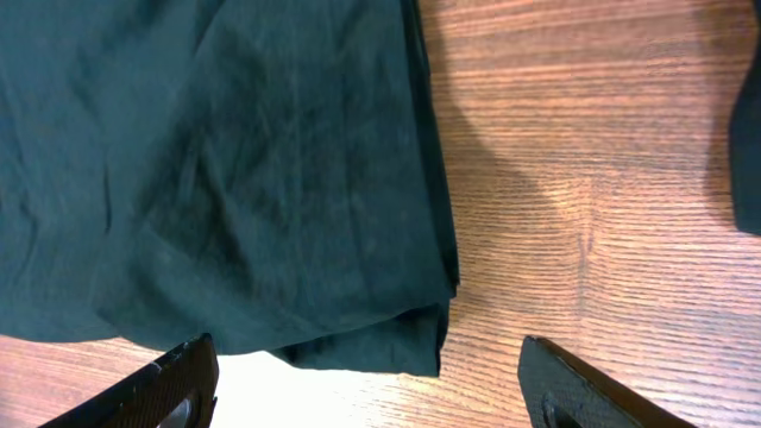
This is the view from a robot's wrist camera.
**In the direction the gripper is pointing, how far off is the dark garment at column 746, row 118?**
5.7 cm.

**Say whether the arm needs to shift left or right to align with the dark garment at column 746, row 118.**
Right.

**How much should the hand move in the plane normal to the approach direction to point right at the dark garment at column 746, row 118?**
12.1 cm to the right; 4.7 cm up.

